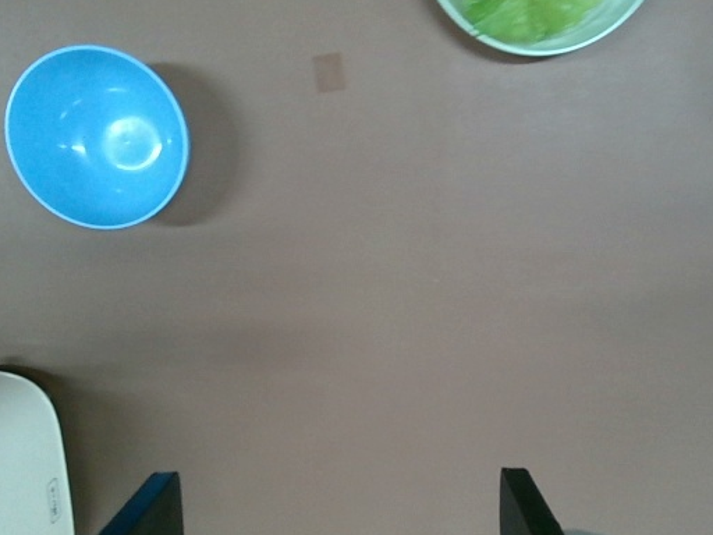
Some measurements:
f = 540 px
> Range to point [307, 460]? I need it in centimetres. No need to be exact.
53 centimetres, roughly.
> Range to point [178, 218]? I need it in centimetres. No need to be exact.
48 centimetres, roughly.
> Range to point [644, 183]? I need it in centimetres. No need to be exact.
47 centimetres, roughly.
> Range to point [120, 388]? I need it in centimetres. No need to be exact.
51 centimetres, roughly.
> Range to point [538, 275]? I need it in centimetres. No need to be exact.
49 centimetres, roughly.
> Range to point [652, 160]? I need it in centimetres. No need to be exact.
46 centimetres, roughly.
